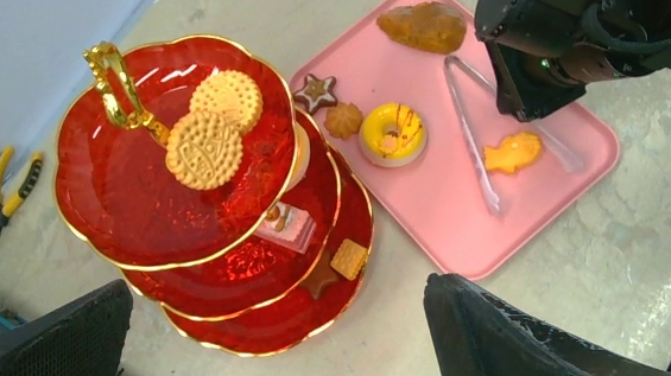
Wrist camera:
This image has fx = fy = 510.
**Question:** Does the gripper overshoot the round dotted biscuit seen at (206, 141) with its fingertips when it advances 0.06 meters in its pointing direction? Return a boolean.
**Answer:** False

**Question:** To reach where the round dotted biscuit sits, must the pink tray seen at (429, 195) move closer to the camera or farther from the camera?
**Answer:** Closer.

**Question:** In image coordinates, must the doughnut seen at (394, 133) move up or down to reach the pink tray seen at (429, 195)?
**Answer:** Down.

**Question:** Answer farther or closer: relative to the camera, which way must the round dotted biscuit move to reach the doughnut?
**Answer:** Farther.

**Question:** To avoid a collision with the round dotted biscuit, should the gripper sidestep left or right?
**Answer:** Right.

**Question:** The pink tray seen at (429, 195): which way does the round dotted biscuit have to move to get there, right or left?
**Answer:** Right.

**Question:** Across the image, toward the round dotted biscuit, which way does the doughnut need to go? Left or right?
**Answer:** Left.

